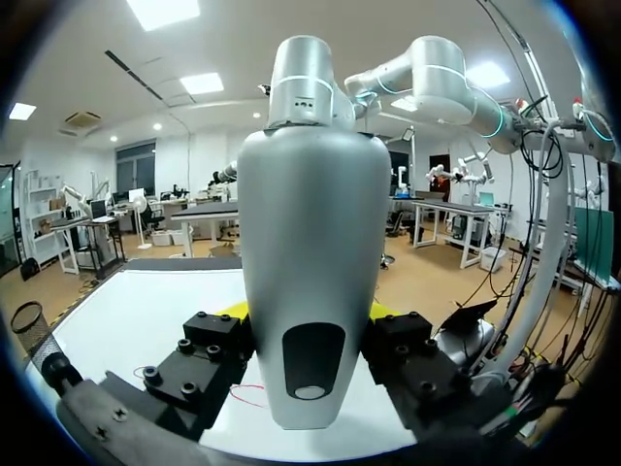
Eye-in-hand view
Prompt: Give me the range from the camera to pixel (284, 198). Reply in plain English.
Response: Estimated at 61 mm.

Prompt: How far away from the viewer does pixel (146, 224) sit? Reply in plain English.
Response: Roughly 3571 mm.

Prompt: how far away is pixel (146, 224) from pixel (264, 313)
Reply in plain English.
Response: approx 5102 mm

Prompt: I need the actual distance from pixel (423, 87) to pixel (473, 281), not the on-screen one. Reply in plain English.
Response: That's roughly 2381 mm.

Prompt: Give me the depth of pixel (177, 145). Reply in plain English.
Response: The camera is 4301 mm from pixel (177, 145).

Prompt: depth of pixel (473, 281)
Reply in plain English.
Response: 1738 mm or so.

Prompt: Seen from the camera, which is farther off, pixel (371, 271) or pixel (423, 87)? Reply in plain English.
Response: The farther one is pixel (423, 87).

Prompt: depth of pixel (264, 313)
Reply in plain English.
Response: It's about 74 mm away.

